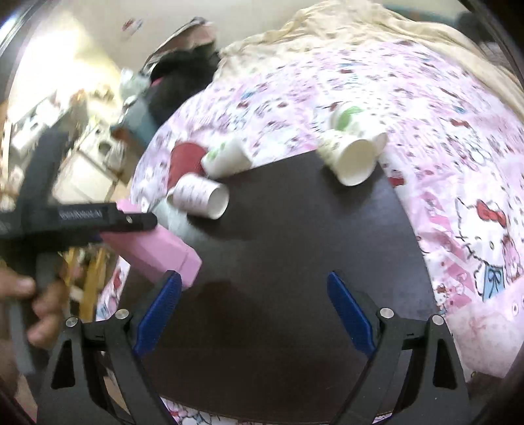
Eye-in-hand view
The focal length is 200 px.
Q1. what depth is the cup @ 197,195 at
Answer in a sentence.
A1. The depth is 11.9 inches.

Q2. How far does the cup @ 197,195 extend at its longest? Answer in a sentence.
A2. I make the cup @ 197,195 about 3.7 inches.

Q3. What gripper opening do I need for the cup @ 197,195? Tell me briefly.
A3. roughly 2.5 inches

